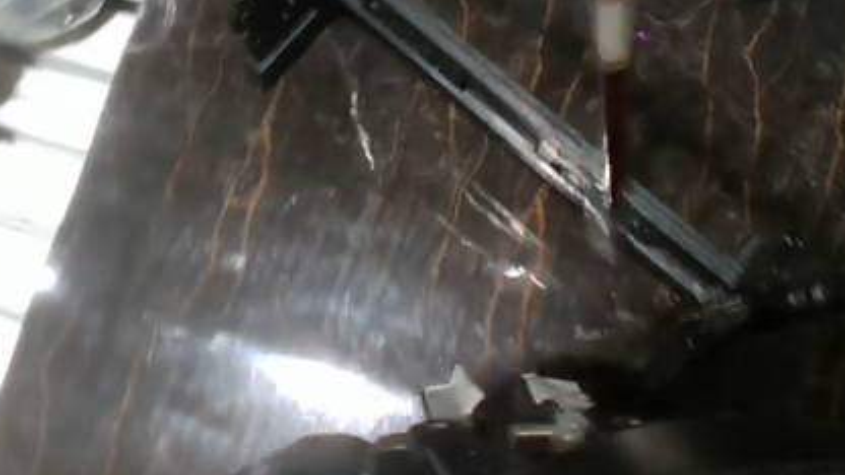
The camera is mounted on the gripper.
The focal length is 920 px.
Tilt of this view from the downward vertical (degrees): 7 degrees
